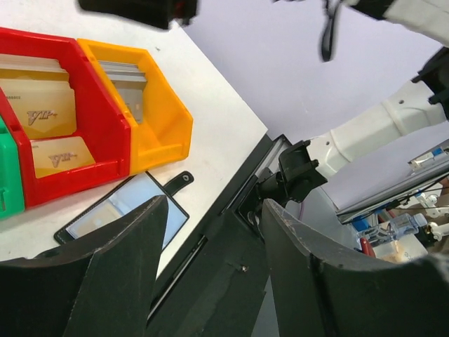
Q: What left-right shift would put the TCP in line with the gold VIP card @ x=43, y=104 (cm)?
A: 20.8 centimetres left
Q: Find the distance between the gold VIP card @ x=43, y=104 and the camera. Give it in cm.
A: about 31.9 centimetres
